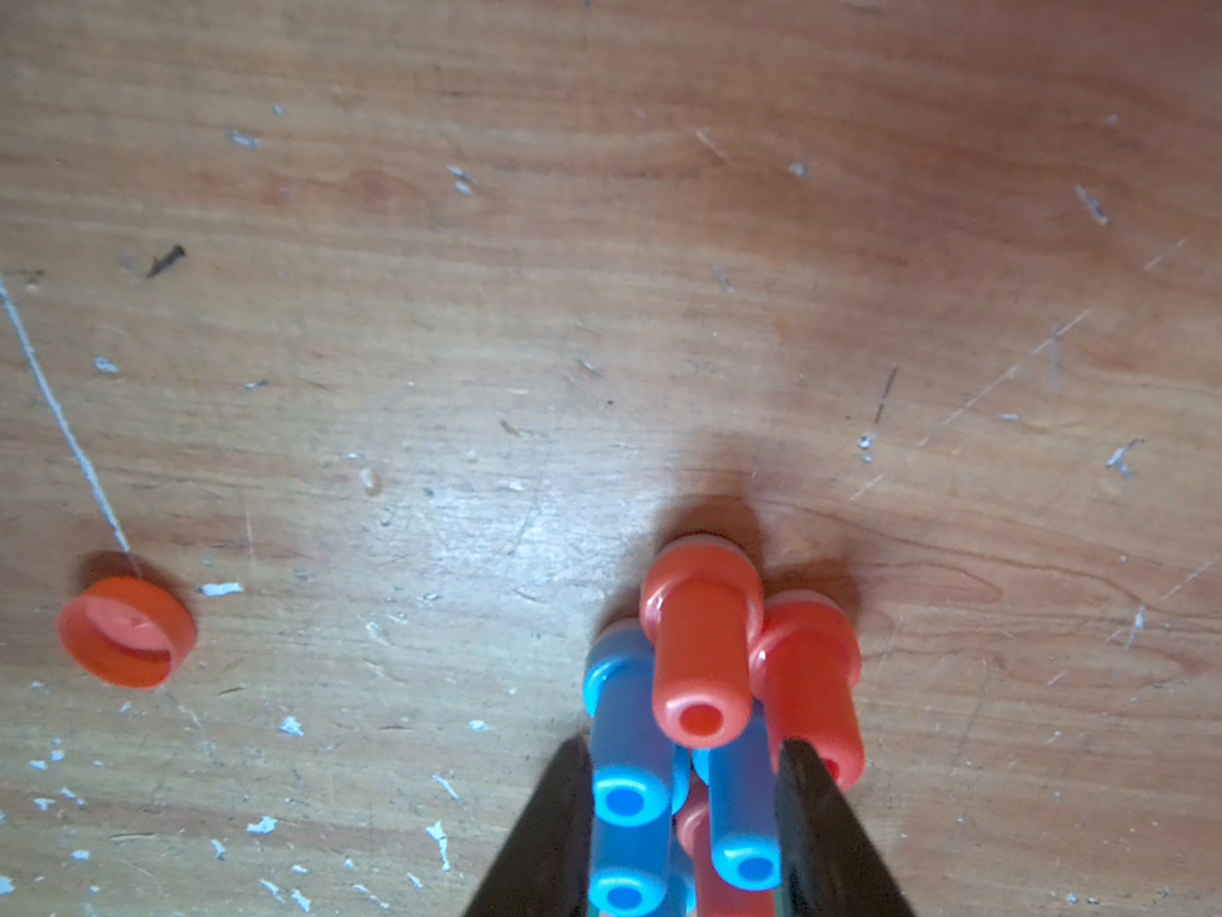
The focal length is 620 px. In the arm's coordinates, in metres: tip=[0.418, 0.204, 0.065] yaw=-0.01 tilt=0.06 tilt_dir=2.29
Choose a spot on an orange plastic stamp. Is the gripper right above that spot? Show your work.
Orange plastic stamp: pixel (701, 605)
Going straight down, the gripper lands at: (694, 709)
Error right in the picture ≈ 0.001 m
Error up in the picture ≈ 0.008 m
Picture right, in the arm's axes = (cos(yaw), sin(yaw)) = (cos(-0.01), sin(-0.01)) = (1.000, -0.010)
Picture up, in the arm's axes = (-sin(yaw), cos(yaw)) = (0.010, 1.000)
Move = error right * picture right + error up * picture up = 0.001 * (1.000, -0.010) + 0.008 * (0.010, 1.000) = (0.001, 0.008) m
Goal = tip + move = (0.418, 0.204) + (0.001, 0.008) = (0.419, 0.212) m
Length of the move = sqrt(0.001^2 + 0.008^2) = 0.008 m
Lined up (within 0.02 m)? 0.008 < 0.02, so yes
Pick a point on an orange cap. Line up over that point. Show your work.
Orange cap: pixel (130, 635)
Going straight down, the gripper lands at: (694, 709)
Error right in the picture ≈ -0.139 m
Error up in the picture ≈ -0.018 m, ignoring height (the point only appears above the landing spot because of the viewpoint)
Picture right, in the arm's axes = (cos(yaw), sin(yaw)) = (cos(-0.01), sin(-0.01)) = (1.000, -0.010)
Picture up, in the arm's axes = (-sin(yaw), cos(yaw)) = (0.010, 1.000)
Move = error right * picture right + error up * picture up = -0.139 * (1.000, -0.010) + (-0.018) * (0.010, 1.000) = (-0.139, -0.017) m
Goal = tip + move = (0.418, 0.204) + (-0.139, -0.017) = (0.279, 0.187) m
Length of the move = sqrt((-0.139)^2 + (-0.017)^2) = 0.140 m
Lined up before the move (within 0.02 m)? 0.140 >= 0.02, so no
